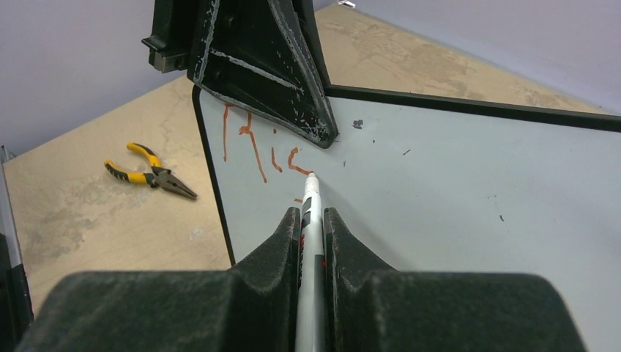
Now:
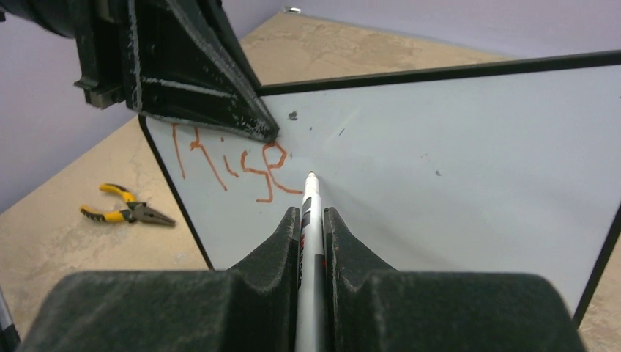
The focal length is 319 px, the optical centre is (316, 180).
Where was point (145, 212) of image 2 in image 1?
[168, 180]
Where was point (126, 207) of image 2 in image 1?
[150, 170]
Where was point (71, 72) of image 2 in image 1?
[120, 24]
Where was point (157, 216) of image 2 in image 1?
[180, 187]
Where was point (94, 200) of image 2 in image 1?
[120, 157]
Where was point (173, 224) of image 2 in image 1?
[194, 198]
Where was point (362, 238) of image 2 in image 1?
[403, 259]
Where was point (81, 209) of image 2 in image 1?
[106, 163]
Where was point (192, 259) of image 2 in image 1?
[209, 238]
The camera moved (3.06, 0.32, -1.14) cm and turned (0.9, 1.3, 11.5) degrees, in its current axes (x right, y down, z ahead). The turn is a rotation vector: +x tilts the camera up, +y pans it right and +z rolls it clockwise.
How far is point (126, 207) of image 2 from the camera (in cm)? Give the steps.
Same point in image 1: (150, 170)
Lens distortion: small
Corrected for the turn = (150, 170) rotated by (-0.9, -1.3, -11.5) degrees = (143, 209)
Disparity in x = 143 - 126 = 17 px
Pixels from centre = 143 - 316 = -173 px
Depth = (focal length * move right - pixels from centre * move ahead) / disparity = (319 * 3.06 - (-173) * (-1.14)) / 17 = (976.14 - 197.22) / 17 = 778.92 / 17 = 45.8 cm
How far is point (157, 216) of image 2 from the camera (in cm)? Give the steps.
Same point in image 1: (180, 187)
Lens distortion: small
Corrected for the turn = (180, 187) rotated by (-0.9, -1.3, -11.5) degrees = (176, 220)
Disparity in x = 176 - 157 = 19 px
Pixels from centre = 176 - 316 = -140 px
Depth = (focal length * move right - pixels from centre * move ahead) / disparity = (319 * 3.06 - (-140) * (-1.14)) / 19 = (976.14 - 159.6) / 19 = 816.54 / 19 = 43.0 cm
